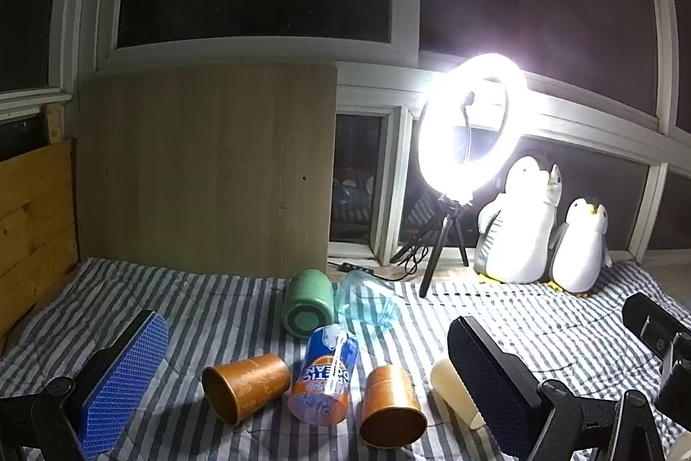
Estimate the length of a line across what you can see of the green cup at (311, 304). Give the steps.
Real size ≈ 7.5 cm
Opposite edges: (283, 304), (334, 304)
Apparent size = 334 - 283 = 51 px
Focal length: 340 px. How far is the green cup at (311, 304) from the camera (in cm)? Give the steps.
Distance = focal length × real size / apparent size = 340 × 7.5 / 51 = 50.0 cm
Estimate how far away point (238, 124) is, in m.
0.606
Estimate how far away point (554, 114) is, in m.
0.590
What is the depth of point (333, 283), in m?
0.628
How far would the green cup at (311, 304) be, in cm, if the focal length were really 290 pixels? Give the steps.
Distance = focal length × real size / apparent size = 290 × 7.5 / 51 = 42.6 cm
